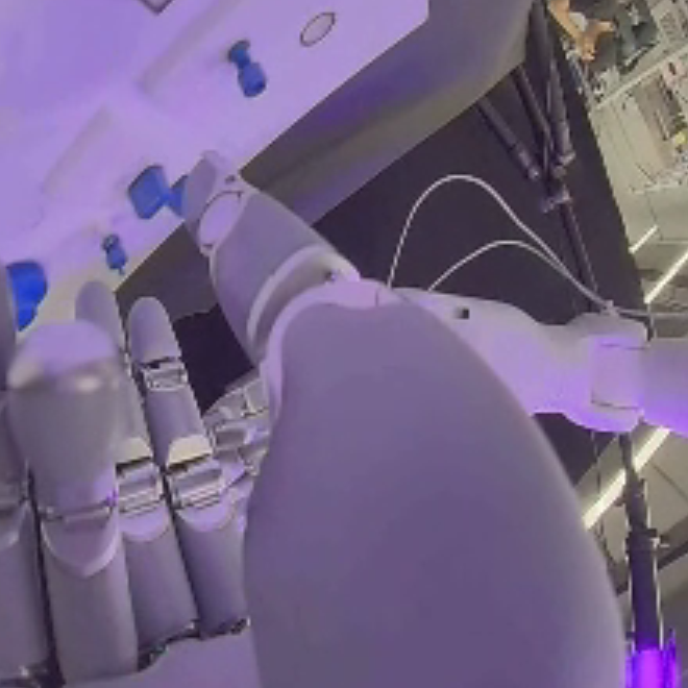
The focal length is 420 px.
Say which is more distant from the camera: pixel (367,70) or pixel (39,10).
Pixel (367,70).
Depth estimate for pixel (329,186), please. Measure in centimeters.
57.9 cm.
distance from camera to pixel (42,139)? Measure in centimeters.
13.9 cm.
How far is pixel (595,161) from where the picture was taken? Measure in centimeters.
131.6 cm.
